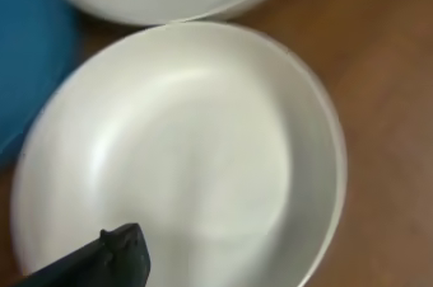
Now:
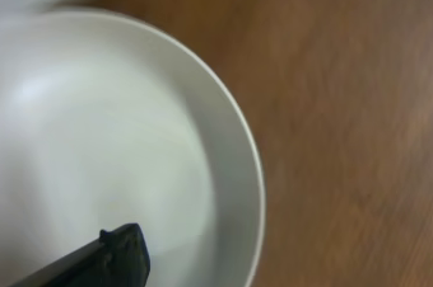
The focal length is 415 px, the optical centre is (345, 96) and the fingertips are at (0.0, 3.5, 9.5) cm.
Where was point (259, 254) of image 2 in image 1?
[320, 257]
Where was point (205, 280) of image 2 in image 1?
[260, 273]
